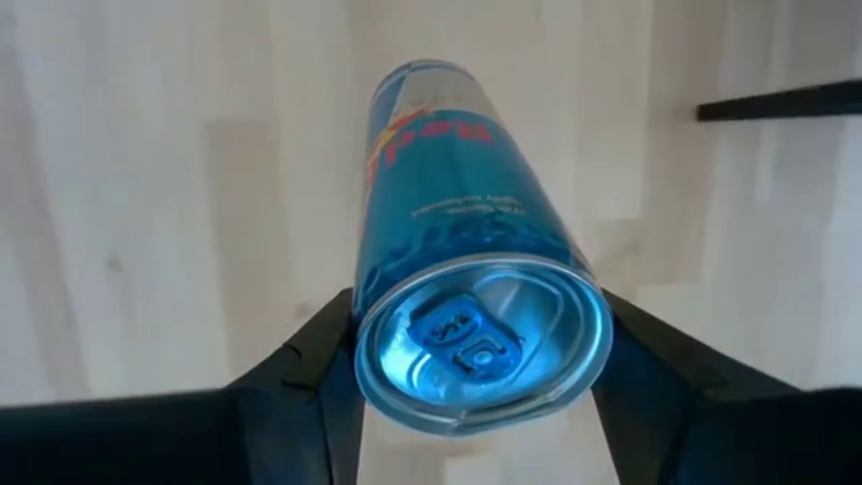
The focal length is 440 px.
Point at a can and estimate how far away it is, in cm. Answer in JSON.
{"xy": [482, 315], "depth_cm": 7.9}
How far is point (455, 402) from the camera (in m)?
0.09
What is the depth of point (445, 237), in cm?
7.8
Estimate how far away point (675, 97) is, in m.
0.28
